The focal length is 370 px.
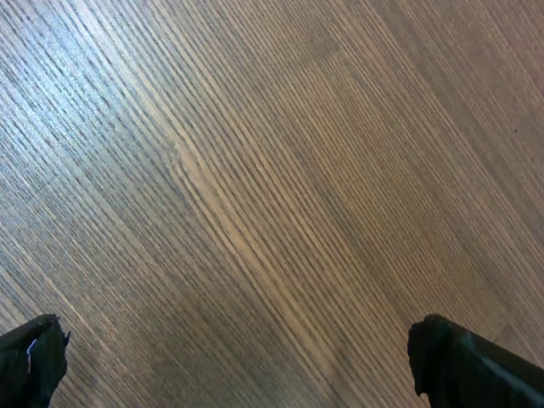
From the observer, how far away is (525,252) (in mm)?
210

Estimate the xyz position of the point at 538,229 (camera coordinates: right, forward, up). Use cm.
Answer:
(14.9, 21.6, -1.4)

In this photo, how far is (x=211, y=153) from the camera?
0.492 feet

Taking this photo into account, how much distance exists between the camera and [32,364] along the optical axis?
0.253 feet

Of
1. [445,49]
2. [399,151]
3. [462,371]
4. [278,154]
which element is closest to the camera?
[462,371]

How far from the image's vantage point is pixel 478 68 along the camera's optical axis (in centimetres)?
21.4

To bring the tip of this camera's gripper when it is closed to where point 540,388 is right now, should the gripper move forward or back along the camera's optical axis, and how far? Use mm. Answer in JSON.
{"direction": "back", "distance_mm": 32}

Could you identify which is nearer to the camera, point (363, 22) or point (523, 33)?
point (363, 22)

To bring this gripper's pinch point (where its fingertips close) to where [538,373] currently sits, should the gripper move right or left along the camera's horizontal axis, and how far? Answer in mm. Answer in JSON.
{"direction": "right", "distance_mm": 55}

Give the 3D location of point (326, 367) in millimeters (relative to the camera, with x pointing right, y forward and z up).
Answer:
(23, 158, -70)

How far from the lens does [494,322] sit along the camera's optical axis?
0.196 m

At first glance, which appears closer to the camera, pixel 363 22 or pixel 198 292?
pixel 198 292

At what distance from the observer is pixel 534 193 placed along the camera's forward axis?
0.218m

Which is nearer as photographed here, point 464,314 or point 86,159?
point 86,159

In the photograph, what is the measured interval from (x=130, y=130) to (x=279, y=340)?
10.3 cm

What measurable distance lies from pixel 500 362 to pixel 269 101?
0.413ft

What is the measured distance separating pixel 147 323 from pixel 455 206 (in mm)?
158

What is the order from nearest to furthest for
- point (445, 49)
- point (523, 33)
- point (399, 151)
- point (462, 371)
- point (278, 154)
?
point (462, 371)
point (278, 154)
point (399, 151)
point (445, 49)
point (523, 33)

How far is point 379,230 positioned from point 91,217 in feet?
0.410

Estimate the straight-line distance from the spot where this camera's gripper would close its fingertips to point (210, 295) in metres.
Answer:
0.051

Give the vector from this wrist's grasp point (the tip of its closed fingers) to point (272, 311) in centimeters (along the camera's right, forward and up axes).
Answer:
(0.8, 5.7, -1.0)

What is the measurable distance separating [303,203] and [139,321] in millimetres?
82

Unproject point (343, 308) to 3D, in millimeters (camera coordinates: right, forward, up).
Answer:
(31, 164, -46)

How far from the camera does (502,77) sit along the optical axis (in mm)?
221

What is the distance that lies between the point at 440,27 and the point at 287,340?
18.4cm

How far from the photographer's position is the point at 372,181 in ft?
0.584

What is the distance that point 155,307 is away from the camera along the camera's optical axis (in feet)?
0.442
